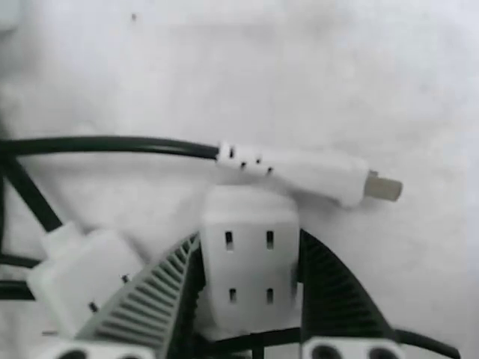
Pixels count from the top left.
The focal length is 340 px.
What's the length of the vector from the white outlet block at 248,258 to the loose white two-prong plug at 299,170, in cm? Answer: around 3.0 cm
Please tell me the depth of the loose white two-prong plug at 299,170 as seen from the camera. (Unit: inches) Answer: around 3.9 in
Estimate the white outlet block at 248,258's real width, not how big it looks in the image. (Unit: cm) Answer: around 2.8 cm
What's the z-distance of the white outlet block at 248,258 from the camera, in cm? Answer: around 9.9 cm
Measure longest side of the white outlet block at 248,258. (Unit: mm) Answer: around 48 mm
